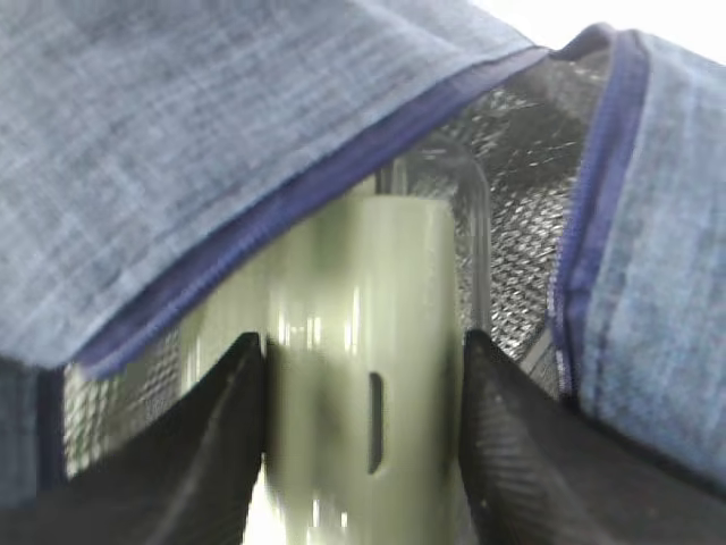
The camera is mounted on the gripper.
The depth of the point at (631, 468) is 3 in.
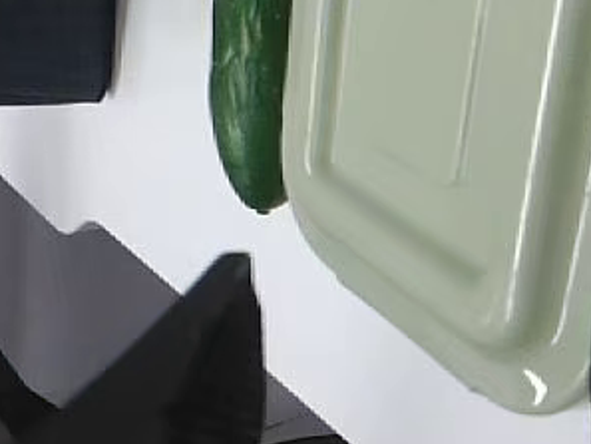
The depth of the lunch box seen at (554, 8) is 6 in.
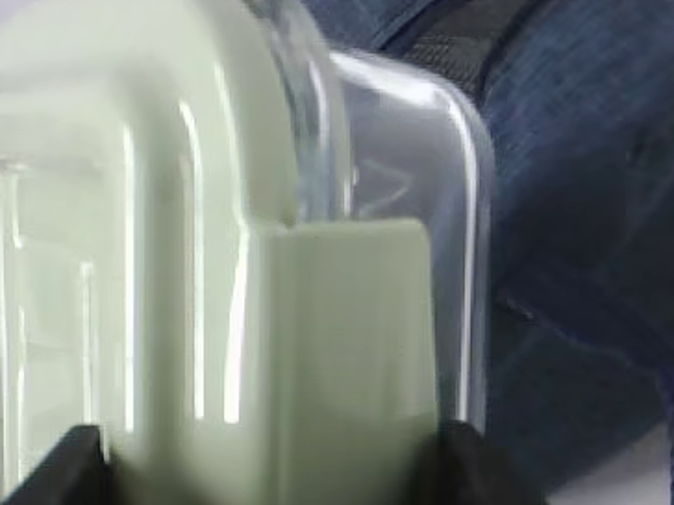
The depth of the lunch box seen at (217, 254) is 3 in.
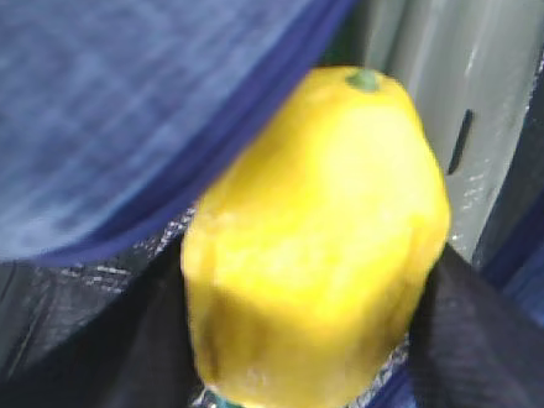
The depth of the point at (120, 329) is 3 in.
